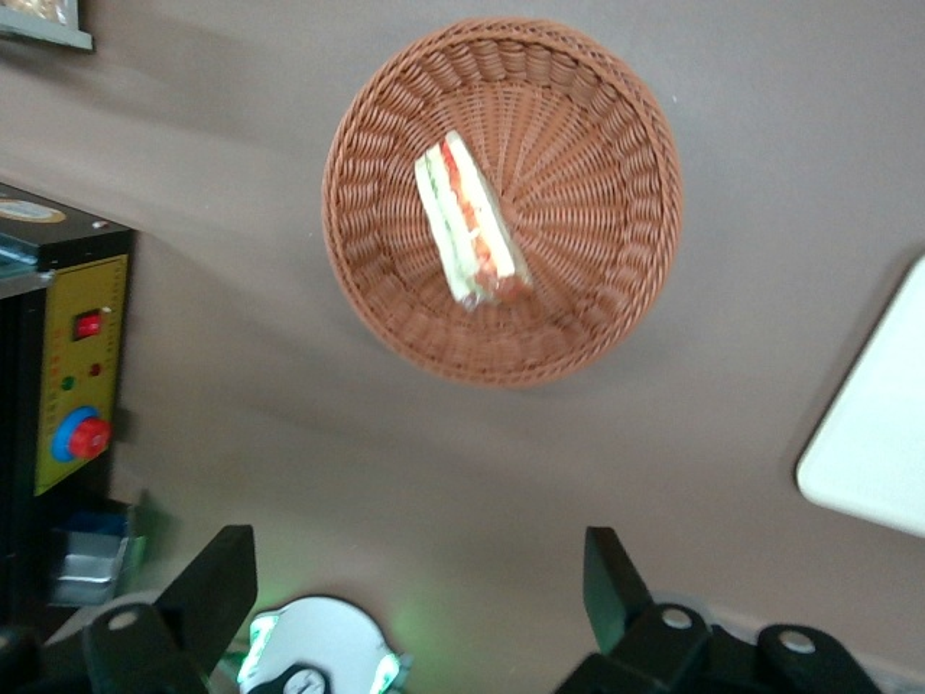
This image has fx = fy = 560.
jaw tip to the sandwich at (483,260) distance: 272 mm
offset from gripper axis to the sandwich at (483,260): 26 mm right, 78 mm up
